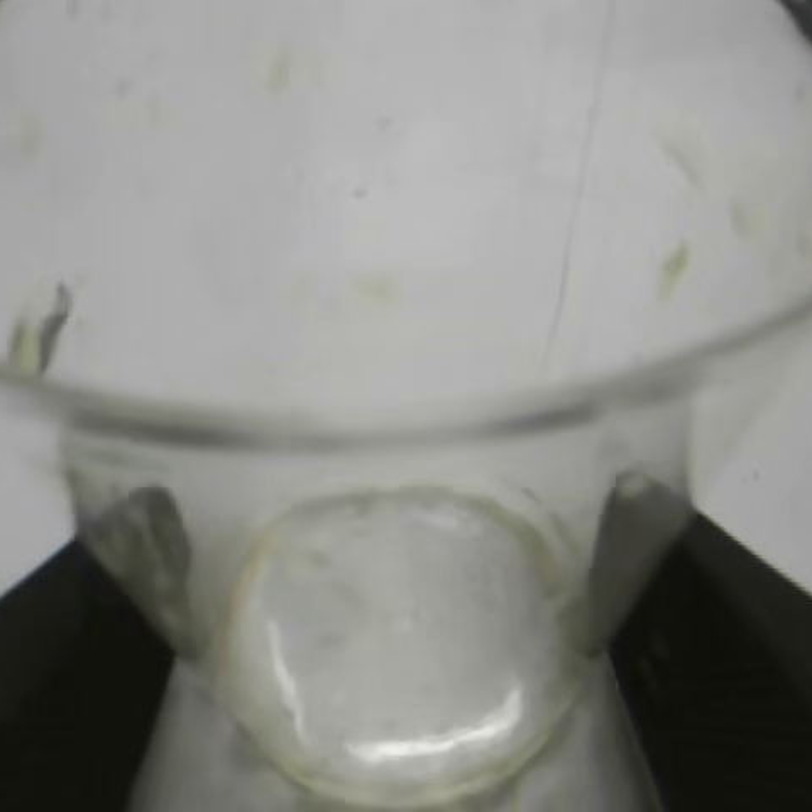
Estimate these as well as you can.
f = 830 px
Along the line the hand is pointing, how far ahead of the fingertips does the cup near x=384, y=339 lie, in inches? 2.9 in
